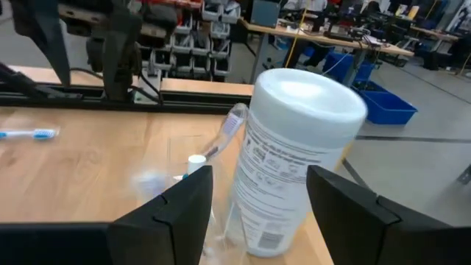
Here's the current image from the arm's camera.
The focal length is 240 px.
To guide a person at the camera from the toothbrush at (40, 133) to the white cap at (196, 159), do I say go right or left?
right
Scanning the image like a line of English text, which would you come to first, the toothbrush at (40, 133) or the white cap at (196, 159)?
the toothbrush
